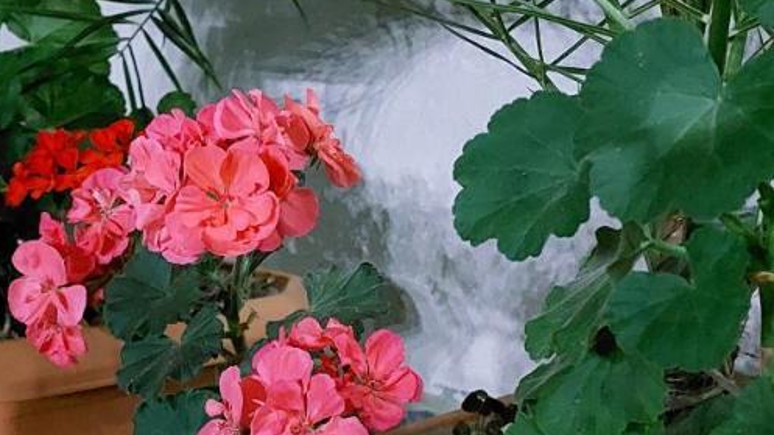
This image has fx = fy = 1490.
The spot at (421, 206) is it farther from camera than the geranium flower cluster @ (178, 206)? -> yes
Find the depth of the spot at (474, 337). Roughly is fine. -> ~116 cm
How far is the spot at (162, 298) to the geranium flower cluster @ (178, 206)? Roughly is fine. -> ~8 cm
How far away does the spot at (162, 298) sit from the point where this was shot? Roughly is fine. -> ~76 cm
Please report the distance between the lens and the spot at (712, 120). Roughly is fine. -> ~51 cm
